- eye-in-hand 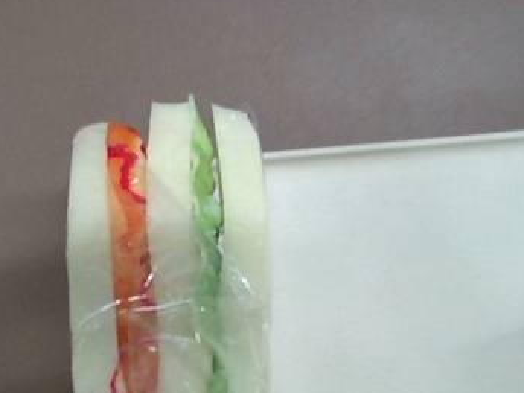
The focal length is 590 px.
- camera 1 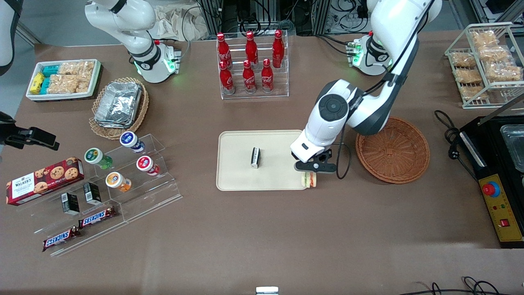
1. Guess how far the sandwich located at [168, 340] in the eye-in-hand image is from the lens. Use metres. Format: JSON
{"answer_m": 0.11}
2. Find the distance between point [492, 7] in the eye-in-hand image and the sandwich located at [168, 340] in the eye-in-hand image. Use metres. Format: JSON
{"answer_m": 0.25}
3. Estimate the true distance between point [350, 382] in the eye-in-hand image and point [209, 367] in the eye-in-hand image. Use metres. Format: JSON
{"answer_m": 0.20}
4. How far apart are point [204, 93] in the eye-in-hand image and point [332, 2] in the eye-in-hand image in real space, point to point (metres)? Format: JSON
{"answer_m": 0.08}
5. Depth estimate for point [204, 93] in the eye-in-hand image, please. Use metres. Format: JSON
{"answer_m": 0.29}
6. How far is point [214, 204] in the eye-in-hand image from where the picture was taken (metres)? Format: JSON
{"answer_m": 0.12}
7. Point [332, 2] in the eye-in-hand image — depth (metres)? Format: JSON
{"answer_m": 0.29}
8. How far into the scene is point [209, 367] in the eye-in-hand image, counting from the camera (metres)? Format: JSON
{"answer_m": 0.11}
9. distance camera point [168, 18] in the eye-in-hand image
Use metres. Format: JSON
{"answer_m": 0.29}
